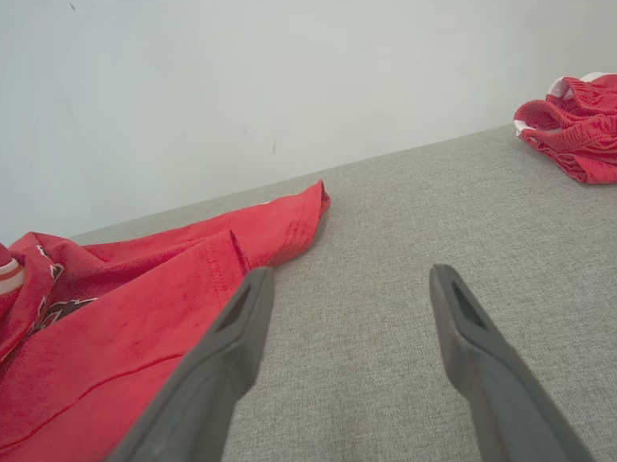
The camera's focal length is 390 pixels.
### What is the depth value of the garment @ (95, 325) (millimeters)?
236 mm, roughly.

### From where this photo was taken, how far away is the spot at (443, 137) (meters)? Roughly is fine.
That's 0.60 m.

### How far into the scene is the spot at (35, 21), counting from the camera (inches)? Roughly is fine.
23 in.

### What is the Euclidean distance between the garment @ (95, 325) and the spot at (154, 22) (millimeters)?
They're about 486 mm apart.

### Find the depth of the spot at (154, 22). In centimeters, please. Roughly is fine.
That's 58 cm.

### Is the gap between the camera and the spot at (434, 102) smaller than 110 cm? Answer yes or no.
Yes.

